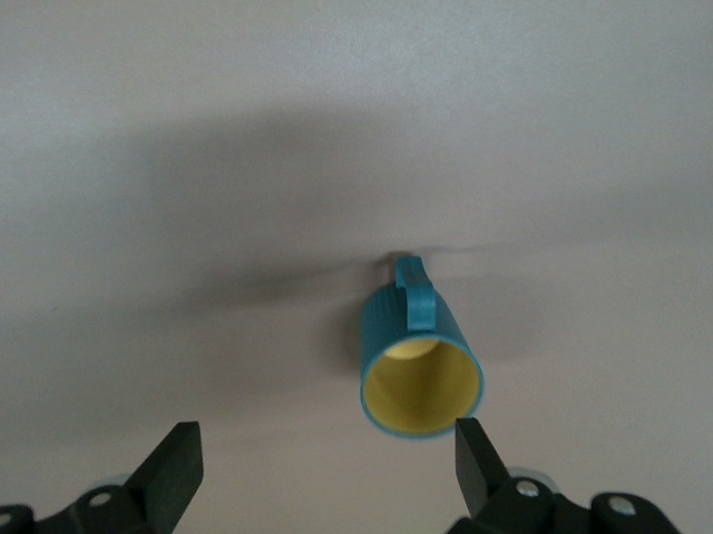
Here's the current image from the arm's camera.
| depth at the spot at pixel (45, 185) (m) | 0.319 |
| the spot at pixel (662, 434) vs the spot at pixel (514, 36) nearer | spot at pixel (514, 36) |
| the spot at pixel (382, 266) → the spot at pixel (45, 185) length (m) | 0.262 |
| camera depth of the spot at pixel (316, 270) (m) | 0.347 |
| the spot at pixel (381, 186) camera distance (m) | 0.321 |
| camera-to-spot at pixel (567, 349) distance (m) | 0.376 |
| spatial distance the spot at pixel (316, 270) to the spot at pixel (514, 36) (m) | 0.217 |
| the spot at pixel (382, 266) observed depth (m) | 0.346 |
